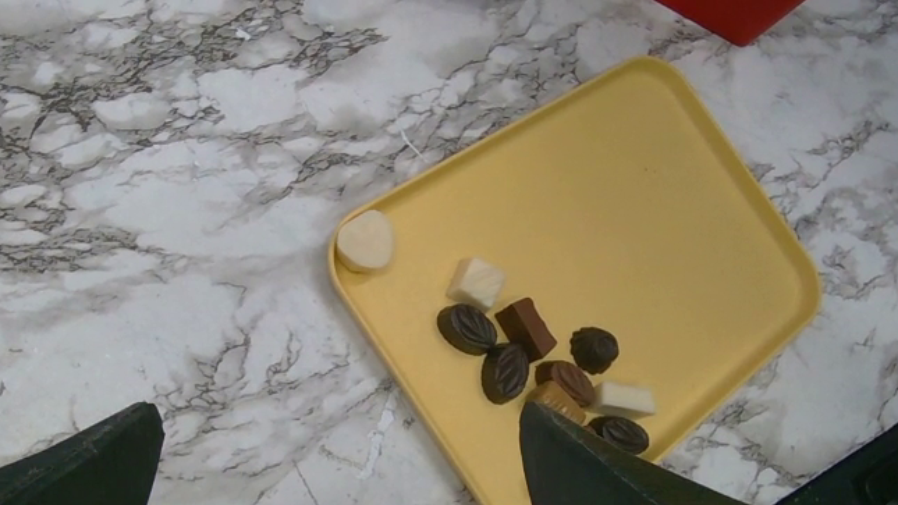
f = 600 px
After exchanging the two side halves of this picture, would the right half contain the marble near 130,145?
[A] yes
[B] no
[A]

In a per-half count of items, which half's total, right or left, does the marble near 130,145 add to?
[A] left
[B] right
[A]

